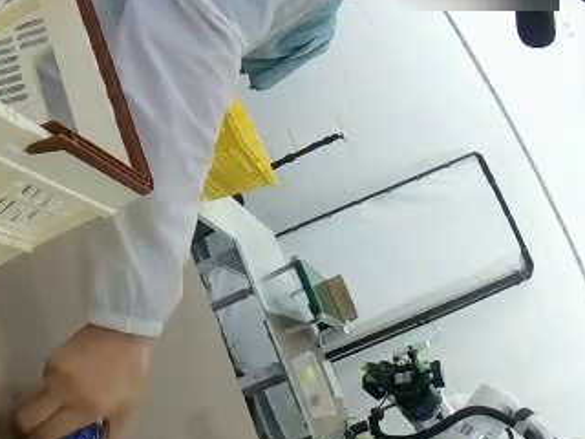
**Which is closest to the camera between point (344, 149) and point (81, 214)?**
Point (81, 214)

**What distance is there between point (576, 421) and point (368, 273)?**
5.7 feet

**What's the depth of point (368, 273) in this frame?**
14.7 feet

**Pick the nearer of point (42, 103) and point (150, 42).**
Point (42, 103)

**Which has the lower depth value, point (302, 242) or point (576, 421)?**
Point (576, 421)

